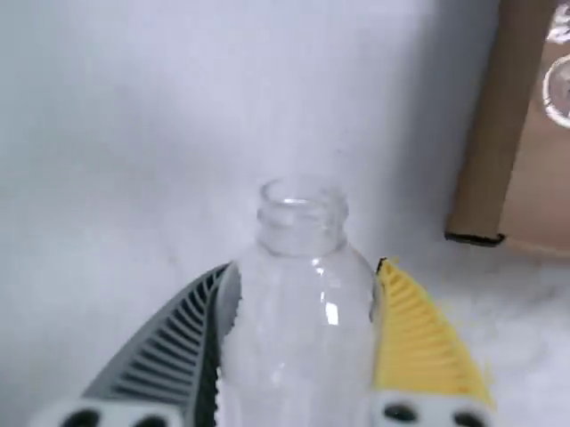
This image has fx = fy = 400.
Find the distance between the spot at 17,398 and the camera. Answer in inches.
About 8.0 inches.

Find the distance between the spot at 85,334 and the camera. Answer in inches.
About 8.2 inches.

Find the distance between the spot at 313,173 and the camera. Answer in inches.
About 8.3 inches.

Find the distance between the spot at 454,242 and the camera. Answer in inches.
About 8.3 inches.

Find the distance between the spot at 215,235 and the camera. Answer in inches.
About 8.2 inches.

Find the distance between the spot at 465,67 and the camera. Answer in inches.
About 8.3 inches.

